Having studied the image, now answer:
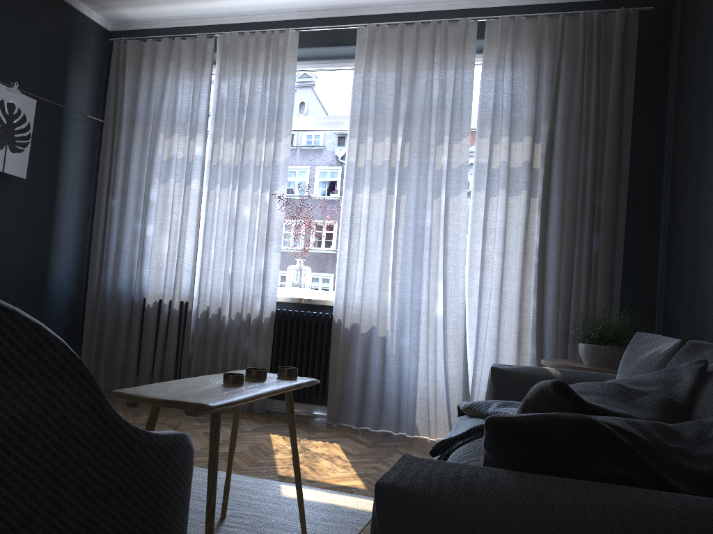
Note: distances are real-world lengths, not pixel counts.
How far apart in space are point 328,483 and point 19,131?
3.26 metres

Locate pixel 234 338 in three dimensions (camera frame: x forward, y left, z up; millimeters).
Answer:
(4448, 875, -448)

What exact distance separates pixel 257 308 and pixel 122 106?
6.66 feet

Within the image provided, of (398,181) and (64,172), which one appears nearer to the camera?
(398,181)

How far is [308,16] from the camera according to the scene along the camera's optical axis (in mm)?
4648

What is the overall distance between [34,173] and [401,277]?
110 inches

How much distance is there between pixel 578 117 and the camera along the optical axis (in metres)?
3.84

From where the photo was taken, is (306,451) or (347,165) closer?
(306,451)

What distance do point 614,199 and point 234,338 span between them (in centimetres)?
270

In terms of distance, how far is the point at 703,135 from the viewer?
9.68 ft

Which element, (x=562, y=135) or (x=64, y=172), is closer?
(x=562, y=135)

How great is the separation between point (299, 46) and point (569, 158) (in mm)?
2186

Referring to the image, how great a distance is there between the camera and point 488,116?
4.05m

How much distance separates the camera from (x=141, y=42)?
4.89 meters

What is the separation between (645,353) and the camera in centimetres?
215

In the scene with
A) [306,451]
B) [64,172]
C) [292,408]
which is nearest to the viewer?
[292,408]

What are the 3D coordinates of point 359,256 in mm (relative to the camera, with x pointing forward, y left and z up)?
(4240, -22, 142)

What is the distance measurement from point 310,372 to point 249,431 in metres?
0.70

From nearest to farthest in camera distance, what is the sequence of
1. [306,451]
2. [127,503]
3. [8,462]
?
[8,462], [127,503], [306,451]

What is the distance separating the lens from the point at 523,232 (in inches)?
155

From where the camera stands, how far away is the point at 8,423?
83 centimetres

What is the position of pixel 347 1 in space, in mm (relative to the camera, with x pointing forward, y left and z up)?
(4453, 63, 1992)

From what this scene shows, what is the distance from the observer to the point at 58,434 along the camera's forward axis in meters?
0.86
